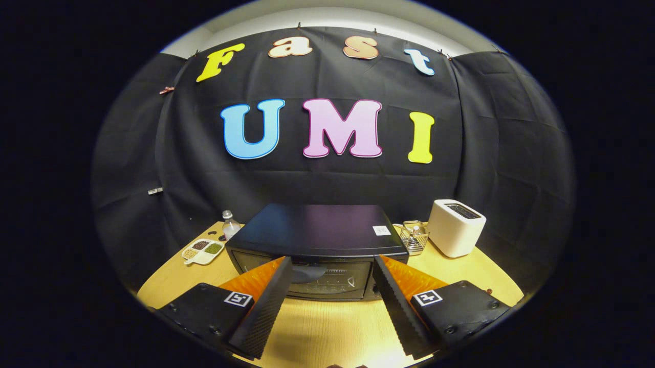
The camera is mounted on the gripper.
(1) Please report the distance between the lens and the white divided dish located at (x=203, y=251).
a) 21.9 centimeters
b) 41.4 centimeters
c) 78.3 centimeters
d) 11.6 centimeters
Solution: b)
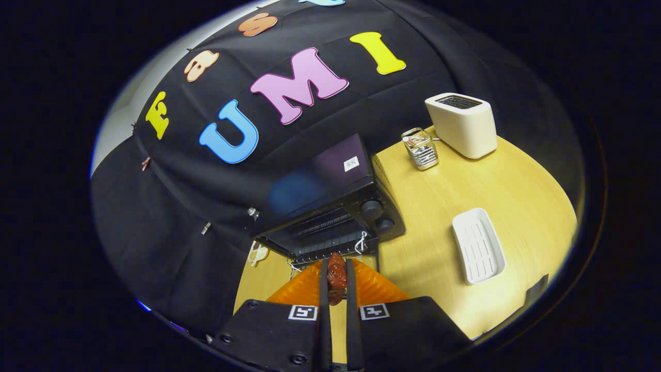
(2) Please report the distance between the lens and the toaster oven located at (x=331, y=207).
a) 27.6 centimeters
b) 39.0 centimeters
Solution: a)
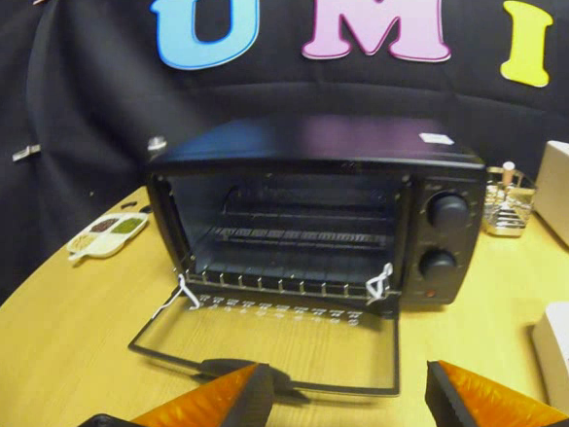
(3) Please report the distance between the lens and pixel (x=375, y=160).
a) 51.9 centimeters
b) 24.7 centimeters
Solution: b)
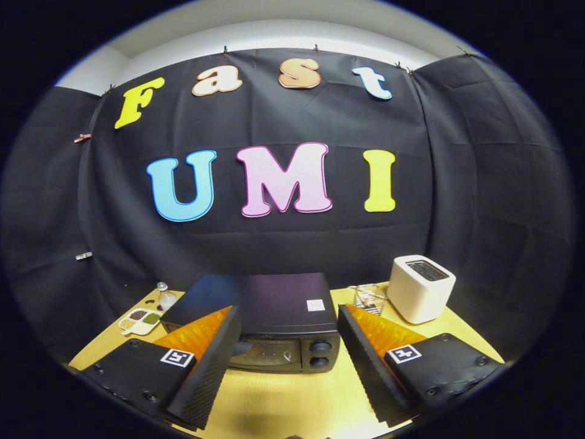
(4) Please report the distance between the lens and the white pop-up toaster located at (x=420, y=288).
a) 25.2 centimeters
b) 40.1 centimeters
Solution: b)
